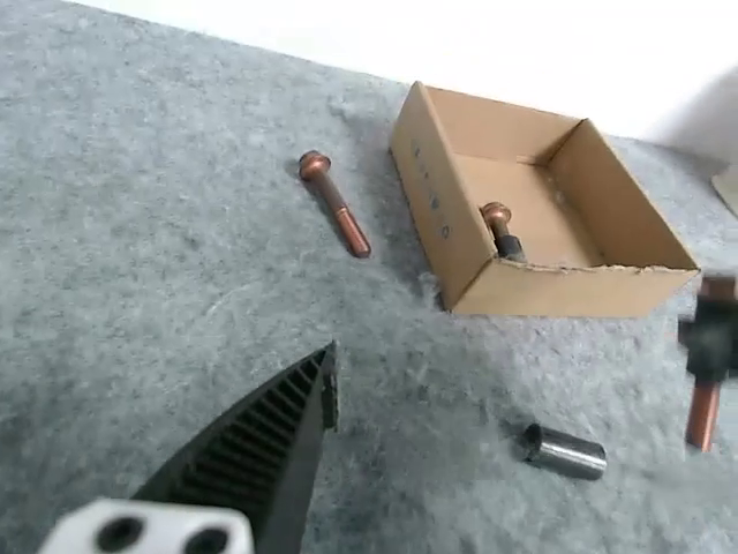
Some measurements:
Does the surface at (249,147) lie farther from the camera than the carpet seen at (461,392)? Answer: yes
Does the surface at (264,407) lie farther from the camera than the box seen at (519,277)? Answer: no
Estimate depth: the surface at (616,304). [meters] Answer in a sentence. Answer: The surface at (616,304) has a depth from the camera of 0.314 meters.
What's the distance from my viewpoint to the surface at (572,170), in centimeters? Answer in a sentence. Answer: The surface at (572,170) is at a depth of 40.3 centimeters.
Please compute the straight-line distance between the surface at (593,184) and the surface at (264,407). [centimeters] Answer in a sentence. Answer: A string stretched from the surface at (593,184) to the surface at (264,407) would measure 34.9 centimeters.
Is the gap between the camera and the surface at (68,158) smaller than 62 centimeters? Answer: yes
